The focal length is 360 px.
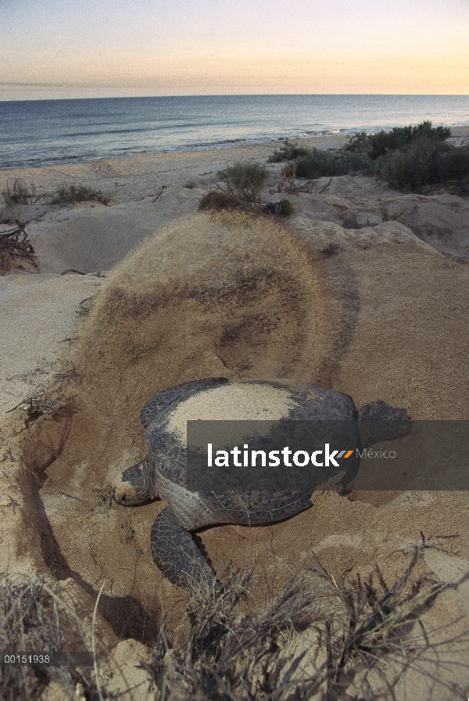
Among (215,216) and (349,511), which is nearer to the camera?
(349,511)

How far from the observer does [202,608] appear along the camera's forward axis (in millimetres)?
1484

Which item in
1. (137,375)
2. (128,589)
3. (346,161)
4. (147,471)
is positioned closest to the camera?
(128,589)

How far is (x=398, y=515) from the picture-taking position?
2043mm

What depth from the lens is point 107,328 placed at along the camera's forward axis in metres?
3.79

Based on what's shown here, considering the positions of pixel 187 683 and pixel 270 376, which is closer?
pixel 187 683

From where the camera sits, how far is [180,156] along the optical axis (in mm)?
15992

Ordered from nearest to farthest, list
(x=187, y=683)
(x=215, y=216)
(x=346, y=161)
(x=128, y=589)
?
1. (x=187, y=683)
2. (x=128, y=589)
3. (x=215, y=216)
4. (x=346, y=161)

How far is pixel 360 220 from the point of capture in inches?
279

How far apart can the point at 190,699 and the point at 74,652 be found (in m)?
0.50

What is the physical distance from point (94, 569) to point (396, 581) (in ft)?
5.18

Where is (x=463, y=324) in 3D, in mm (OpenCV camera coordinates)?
(2200, -252, 3502)

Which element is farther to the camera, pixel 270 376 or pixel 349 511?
pixel 270 376

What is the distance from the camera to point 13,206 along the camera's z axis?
28.0 feet

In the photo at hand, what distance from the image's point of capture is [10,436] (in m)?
2.64

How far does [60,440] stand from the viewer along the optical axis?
282 cm

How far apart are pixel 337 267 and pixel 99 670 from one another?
4714mm

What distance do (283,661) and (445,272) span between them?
4.41m

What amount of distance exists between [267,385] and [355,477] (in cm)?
86

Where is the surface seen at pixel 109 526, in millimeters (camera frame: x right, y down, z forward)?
(-785, 1110, 2291)

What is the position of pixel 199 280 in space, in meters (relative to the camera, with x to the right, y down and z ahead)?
(-0.42, -0.85, 4.43)

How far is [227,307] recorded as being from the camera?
424cm

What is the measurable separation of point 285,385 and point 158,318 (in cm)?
188
